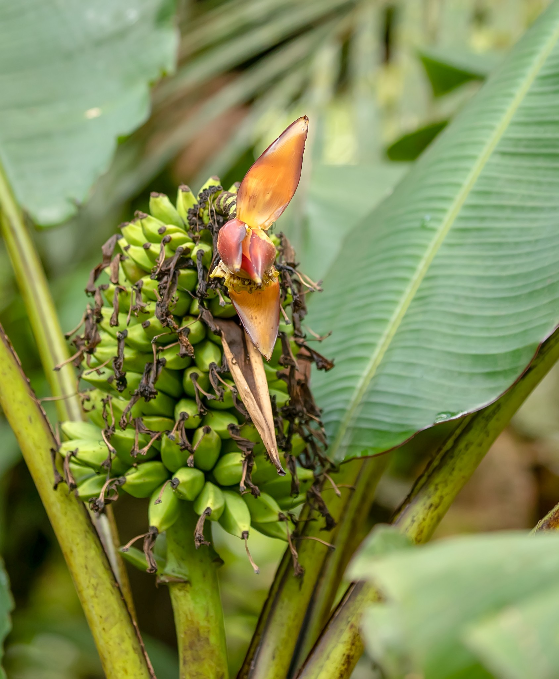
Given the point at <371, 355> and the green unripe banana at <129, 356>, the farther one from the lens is the point at <371, 355>.
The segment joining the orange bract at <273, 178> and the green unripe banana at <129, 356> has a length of 8.4 inches.
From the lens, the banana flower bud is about 29.1 inches away.
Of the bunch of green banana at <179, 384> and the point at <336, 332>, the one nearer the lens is the bunch of green banana at <179, 384>.
